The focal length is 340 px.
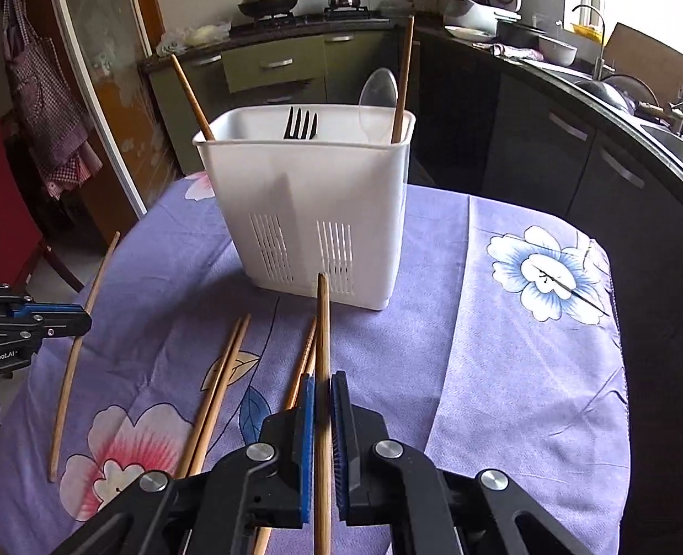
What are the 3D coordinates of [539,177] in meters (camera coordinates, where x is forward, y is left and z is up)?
(0.799, -0.551, 0.283)

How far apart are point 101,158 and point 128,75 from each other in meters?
0.48

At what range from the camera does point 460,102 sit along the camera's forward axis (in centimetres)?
111.4

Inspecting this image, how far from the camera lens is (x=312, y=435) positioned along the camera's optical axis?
0.09m

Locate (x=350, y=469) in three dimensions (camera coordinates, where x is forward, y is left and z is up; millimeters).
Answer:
(74, -3, -47)

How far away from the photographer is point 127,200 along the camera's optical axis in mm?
1205

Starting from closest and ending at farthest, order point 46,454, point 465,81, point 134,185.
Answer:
point 46,454 → point 465,81 → point 134,185

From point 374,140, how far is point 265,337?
0.601 ft

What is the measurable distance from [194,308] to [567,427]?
0.35 meters

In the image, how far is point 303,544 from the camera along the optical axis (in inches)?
6.74

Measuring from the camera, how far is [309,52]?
4.404ft

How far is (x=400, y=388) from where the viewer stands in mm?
246

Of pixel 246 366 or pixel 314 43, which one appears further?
pixel 314 43

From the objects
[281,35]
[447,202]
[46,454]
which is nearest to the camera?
[46,454]

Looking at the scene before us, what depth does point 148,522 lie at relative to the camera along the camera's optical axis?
0.156 ft

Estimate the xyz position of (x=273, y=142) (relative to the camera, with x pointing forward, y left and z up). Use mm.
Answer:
(190, 39, 81)

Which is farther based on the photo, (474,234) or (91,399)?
(474,234)

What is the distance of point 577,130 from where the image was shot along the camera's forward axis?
0.59m

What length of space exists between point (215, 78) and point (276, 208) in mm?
1612

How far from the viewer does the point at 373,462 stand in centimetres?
7.6

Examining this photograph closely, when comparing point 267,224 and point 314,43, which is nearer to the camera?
point 267,224

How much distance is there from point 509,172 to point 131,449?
1.12 m

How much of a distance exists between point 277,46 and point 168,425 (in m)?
1.60
